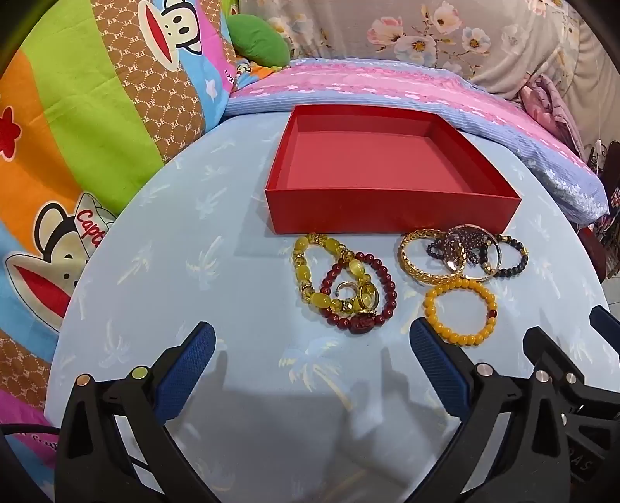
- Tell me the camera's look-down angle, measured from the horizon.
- About 50°
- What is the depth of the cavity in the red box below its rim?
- About 48 millimeters
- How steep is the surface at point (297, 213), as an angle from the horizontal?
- About 88°
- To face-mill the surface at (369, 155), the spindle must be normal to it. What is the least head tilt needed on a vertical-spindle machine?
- About 1°
